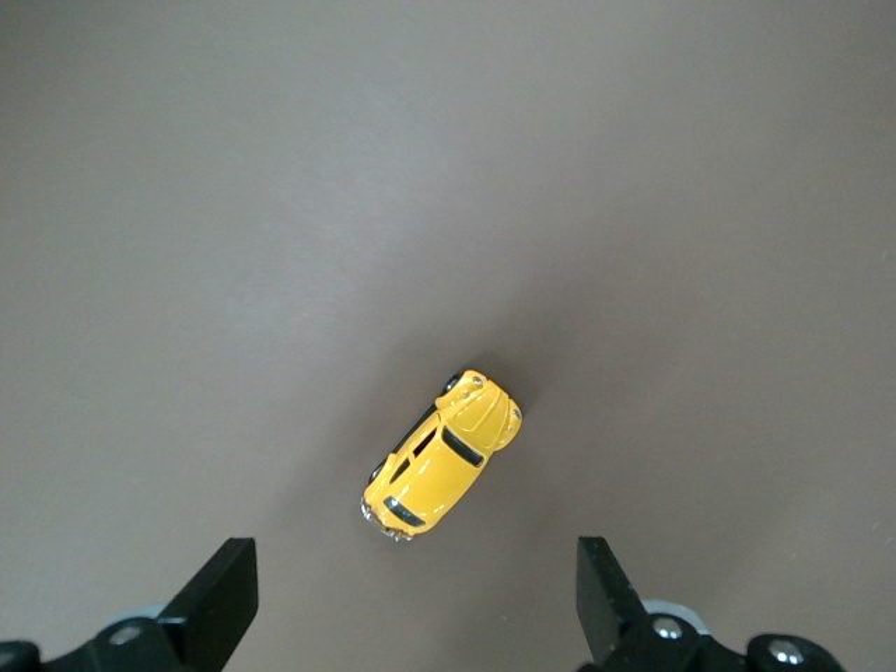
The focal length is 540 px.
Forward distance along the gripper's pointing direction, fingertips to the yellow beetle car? To be level with the yellow beetle car, the gripper must still advance 13.1 cm.
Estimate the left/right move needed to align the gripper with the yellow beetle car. The off-center distance of the yellow beetle car from the gripper centerline is 0.4 cm to the right.
